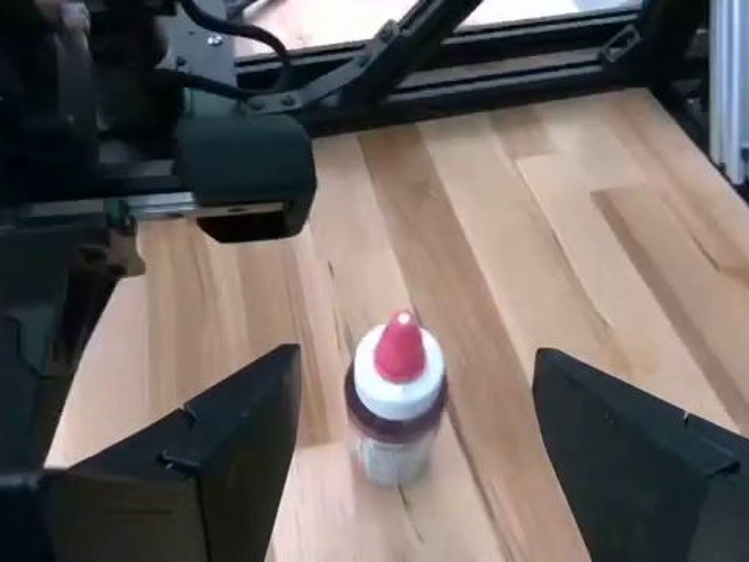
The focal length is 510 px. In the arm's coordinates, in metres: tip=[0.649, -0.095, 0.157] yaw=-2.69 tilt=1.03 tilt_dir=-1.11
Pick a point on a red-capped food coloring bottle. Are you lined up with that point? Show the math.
Red-capped food coloring bottle: pixel (397, 375)
Spot straight below the gripper: (411, 529)
Error right in the picture ≈ -0.007 m
Error up in the picture ≈ 0.021 m
Picture right, in the arm's axes = (cos(yaw), sin(yaw)) = (cos(-2.69), sin(-2.69)) = (-0.900, -0.436)
Picture up, in the arm's axes = (-sin(yaw), cos(yaw)) = (0.436, -0.900)
Move = error right × picture right + error up × picture up = -0.007 × (-0.900, -0.436) + 0.021 × (0.436, -0.900) = (0.015, -0.016) m
New position = tip + move = (0.649, -0.095) + (0.015, -0.016) = (0.664, -0.111) m
Distance to move = √(0.015² + (-0.016)²) = 0.022 m
Lined up (within 0.02 m)? 0.022 ≥ 0.02, so no
